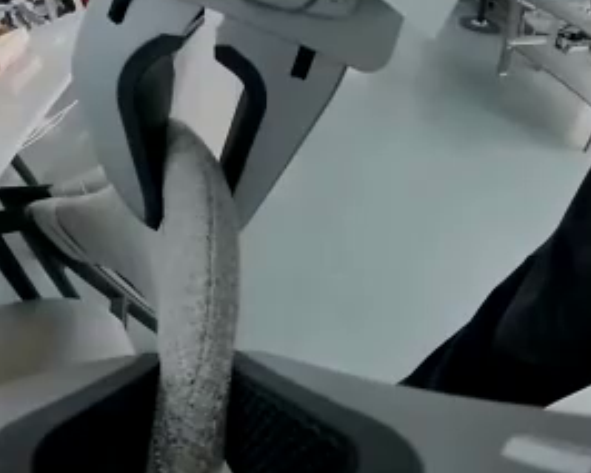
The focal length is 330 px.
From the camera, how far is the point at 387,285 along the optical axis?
102.0cm

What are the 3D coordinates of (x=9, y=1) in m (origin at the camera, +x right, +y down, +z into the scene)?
(-2.088, -1.834, 1.542)

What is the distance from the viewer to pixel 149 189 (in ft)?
0.456

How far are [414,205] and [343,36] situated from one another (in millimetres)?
1154

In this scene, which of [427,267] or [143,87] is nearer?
[143,87]

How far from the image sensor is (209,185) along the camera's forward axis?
118 millimetres

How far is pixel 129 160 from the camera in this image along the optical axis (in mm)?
128

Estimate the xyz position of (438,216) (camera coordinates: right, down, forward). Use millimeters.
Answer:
(486, -59, 1160)

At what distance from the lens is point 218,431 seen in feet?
0.296

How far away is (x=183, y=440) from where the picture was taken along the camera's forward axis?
0.084 m

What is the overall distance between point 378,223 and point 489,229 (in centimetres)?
36.9

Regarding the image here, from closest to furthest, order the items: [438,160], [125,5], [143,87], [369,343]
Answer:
[125,5], [143,87], [369,343], [438,160]

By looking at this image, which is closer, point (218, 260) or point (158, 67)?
point (218, 260)

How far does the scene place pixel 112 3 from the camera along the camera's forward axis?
0.089 meters

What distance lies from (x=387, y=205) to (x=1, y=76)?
1.169 meters

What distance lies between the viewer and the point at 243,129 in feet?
0.434

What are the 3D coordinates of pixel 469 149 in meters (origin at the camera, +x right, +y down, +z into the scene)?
(0.718, -0.327, 1.342)

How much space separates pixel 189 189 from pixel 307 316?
0.895m

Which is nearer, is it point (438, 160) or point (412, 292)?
point (412, 292)

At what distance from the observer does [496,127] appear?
1411 millimetres

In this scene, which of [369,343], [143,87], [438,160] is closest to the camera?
[143,87]

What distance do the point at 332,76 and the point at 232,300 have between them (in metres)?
0.090

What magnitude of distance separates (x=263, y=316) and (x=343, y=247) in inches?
13.19
